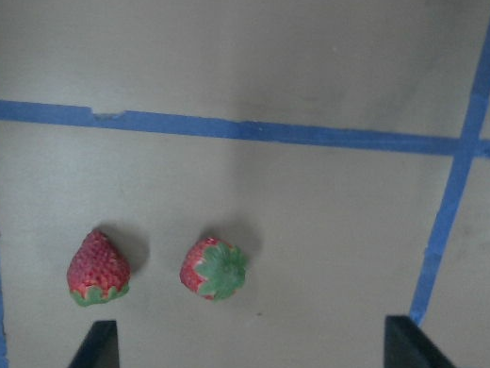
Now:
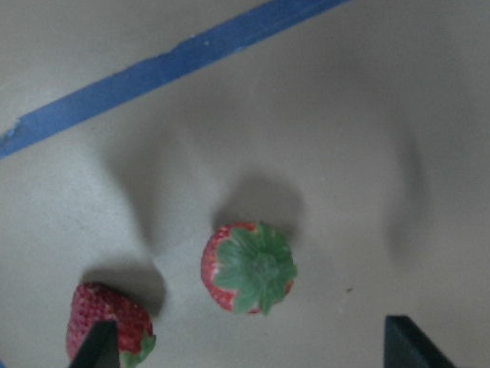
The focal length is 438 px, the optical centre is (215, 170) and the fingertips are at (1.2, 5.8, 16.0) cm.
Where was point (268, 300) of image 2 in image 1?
[221, 293]
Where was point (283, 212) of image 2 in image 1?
[247, 246]
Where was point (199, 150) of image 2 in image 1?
[220, 185]
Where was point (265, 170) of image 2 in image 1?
[250, 215]
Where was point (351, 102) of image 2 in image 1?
[320, 202]
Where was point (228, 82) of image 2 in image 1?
[259, 156]
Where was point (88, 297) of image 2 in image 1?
[100, 242]
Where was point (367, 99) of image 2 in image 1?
[329, 204]
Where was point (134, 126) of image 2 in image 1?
[191, 152]
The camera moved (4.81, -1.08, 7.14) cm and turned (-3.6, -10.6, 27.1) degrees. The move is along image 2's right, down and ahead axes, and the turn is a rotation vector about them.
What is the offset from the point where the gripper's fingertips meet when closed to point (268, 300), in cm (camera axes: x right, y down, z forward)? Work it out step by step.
Same point in image 1: (221, 293)
Lens distortion: small
Without the rotation = (221, 293) rotated by (3.6, 10.6, -27.1) degrees = (350, 233)
Parallax in x = 350 - 268 = 82 px
Pixels from centre = 350 - 215 = 135 px
Depth = (focal length · move right - pixels from centre · move ahead) / parallax = (438 · 4.81 - 135 · 7.14) / 82 = (2106.78 - 963.9) / 82 = 1142.88 / 82 = 13.9 cm
Right of the camera = (x - centre x) · depth / focal length = (268 - 215) · 13.9 / 438 = 1.7 cm
Down from the camera = (y - centre y) · depth / focal length = (300 - 170) · 13.9 / 438 = 4.1 cm
From the fingertips = (right, down, depth) - fingertips = (1.7, 4.1, 13.9) - (1.2, 5.8, 16.0) = (0.5, -1.7, -2.1) cm
Between the fingers? no
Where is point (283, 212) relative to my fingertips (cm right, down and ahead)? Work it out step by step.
Same point in image 1: (247, 246)
Lens distortion: small
Without the rotation = (247, 246) rotated by (3.6, 10.6, -27.1) degrees = (353, 178)
Parallax in x = 353 - 283 = 70 px
Pixels from centre = 353 - 215 = 138 px
Depth = (focal length · move right - pixels from centre · move ahead) / parallax = (438 · 4.81 - 138 · 7.14) / 70 = (2106.78 - 985.32) / 70 = 1121.46 / 70 = 16.0 cm
Right of the camera = (x - centre x) · depth / focal length = (283 - 215) · 16.0 / 438 = 2.5 cm
Down from the camera = (y - centre y) · depth / focal length = (212 - 170) · 16.0 / 438 = 1.5 cm
From the fingertips = (right, down, depth) - fingertips = (2.5, 1.5, 16.0) - (1.2, 5.8, 16.0) = (1.3, -4.3, 0.0) cm
Between the fingers? no
